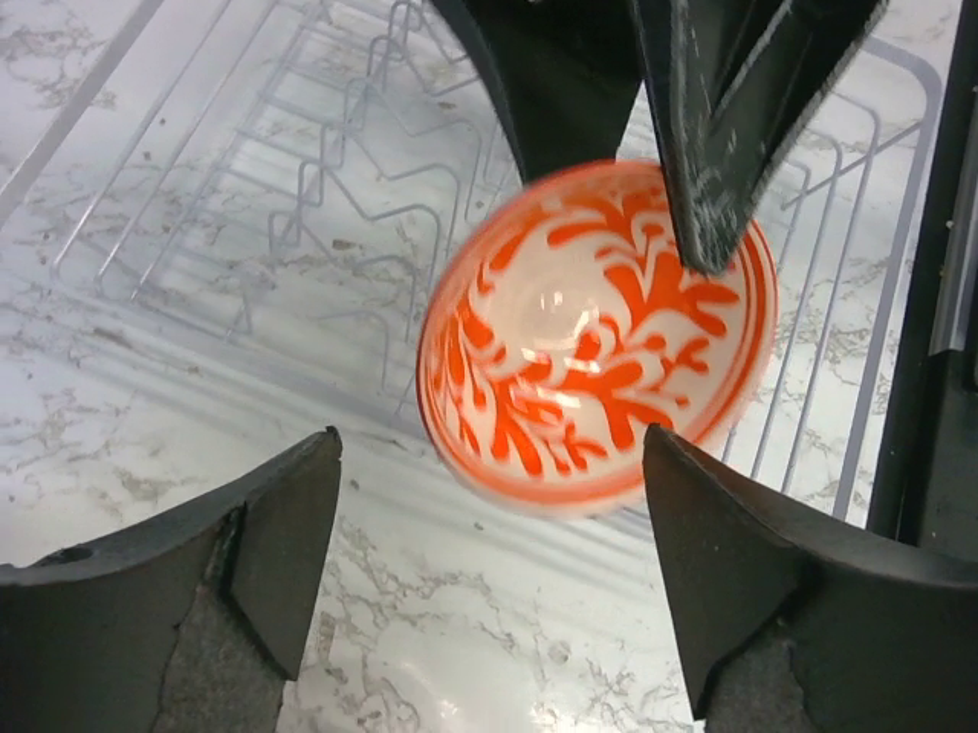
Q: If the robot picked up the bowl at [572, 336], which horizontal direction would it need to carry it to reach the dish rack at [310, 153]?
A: Left.
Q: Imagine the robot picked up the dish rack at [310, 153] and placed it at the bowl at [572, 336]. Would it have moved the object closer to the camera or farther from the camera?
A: Closer.
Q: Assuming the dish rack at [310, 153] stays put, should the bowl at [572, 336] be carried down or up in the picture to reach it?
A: Up.
